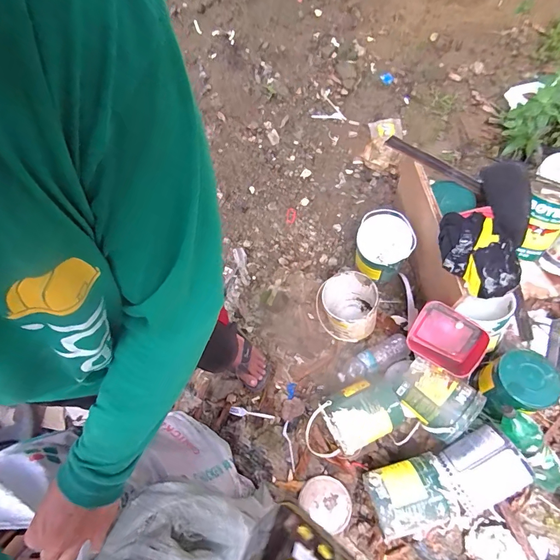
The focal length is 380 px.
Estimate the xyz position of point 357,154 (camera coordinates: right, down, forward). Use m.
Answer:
(0.334, -0.541, 1.620)

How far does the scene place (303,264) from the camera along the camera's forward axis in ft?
4.823

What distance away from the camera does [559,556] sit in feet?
3.346

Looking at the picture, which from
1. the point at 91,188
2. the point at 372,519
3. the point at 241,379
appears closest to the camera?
the point at 91,188

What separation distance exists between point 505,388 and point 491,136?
1.057 m

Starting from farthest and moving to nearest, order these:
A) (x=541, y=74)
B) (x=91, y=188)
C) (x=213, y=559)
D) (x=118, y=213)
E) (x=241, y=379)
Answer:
(x=541, y=74), (x=241, y=379), (x=213, y=559), (x=118, y=213), (x=91, y=188)

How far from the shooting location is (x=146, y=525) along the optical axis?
2.066ft

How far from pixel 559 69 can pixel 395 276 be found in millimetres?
1122

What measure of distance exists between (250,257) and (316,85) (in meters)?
0.928

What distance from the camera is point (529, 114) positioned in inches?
52.14

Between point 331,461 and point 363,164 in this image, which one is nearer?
point 331,461

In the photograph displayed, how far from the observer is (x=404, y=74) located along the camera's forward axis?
1727 millimetres

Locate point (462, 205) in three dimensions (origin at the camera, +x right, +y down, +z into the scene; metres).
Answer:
(0.594, -0.242, 1.220)

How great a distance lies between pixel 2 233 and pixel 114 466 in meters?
0.340

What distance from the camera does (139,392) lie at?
371mm

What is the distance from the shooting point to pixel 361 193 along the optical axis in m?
1.557

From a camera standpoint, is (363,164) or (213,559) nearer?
(213,559)

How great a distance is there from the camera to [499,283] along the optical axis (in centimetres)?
101.1

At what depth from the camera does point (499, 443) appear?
1003 mm

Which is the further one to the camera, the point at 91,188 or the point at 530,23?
the point at 530,23

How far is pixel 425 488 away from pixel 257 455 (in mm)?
493

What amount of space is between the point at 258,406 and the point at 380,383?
418mm

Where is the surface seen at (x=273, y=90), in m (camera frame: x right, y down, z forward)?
(-0.032, -0.882, 1.750)
